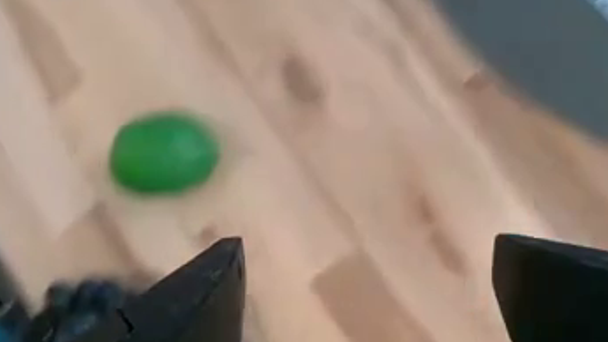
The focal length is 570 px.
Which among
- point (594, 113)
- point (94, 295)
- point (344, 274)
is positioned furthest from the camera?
point (94, 295)

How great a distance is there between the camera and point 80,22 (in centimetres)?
37.4

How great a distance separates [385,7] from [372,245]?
13.7 centimetres

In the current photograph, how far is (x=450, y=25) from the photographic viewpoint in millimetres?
316

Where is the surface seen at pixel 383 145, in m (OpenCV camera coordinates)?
(0.046, -0.015, 0.330)

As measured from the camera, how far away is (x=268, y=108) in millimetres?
346

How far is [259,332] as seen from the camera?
0.358m

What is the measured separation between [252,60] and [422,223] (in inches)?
5.48

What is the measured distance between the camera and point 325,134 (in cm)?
33.8

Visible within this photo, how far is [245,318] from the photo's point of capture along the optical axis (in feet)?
1.179

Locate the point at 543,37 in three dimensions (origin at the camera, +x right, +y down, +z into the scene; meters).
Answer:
(0.130, -0.072, 0.304)

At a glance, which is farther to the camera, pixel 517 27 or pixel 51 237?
pixel 51 237

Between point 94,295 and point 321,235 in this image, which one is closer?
point 321,235

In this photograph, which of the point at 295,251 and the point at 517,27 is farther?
the point at 295,251

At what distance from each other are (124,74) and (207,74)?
5.7cm

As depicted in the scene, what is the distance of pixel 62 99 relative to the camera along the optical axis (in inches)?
15.01

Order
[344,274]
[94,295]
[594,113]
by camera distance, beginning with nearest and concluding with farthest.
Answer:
[594,113] → [344,274] → [94,295]

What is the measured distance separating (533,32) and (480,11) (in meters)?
0.031

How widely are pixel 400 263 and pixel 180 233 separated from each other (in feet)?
0.458

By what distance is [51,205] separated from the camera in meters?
0.389

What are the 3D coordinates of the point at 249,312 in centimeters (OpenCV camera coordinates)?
(-3.4, 8.8, 35.9)

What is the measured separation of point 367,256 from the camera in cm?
33.7

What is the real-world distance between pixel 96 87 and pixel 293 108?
13.4 centimetres
